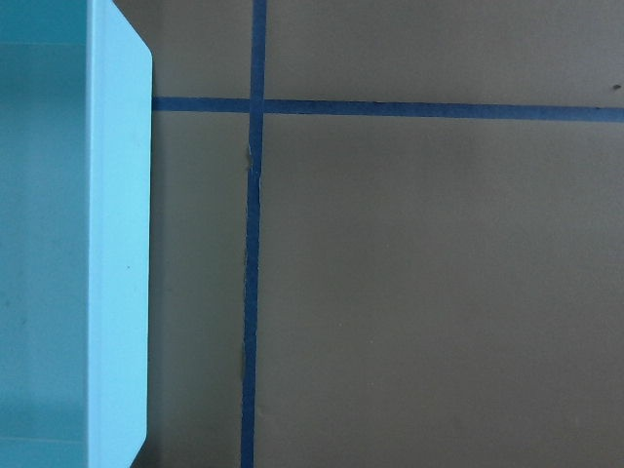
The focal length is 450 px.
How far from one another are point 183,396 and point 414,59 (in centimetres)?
30.8

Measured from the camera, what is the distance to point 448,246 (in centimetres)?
33.8

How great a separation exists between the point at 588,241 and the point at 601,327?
0.217 ft

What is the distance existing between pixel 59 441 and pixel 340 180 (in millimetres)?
297

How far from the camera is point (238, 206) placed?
339 mm

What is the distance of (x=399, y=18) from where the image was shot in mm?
328

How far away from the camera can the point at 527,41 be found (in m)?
0.33

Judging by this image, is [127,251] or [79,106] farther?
[79,106]

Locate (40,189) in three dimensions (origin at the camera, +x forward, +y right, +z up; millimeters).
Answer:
(338, -205, 32)

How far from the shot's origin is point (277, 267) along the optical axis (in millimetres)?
341

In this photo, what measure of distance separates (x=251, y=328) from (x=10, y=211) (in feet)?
0.66

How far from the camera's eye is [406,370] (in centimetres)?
34.4

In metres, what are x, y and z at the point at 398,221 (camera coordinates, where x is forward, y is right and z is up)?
(0.337, 0.064, 0.008)

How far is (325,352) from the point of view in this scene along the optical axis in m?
0.34

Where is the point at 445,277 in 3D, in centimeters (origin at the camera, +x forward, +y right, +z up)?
(33.9, 9.9, -3.4)

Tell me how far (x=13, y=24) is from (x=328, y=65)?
220 millimetres

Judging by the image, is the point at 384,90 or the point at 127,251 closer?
the point at 127,251

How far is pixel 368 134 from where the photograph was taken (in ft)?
1.09

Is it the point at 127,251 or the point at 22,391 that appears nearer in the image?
the point at 127,251

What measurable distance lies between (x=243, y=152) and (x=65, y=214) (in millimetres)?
142

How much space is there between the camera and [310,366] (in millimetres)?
346
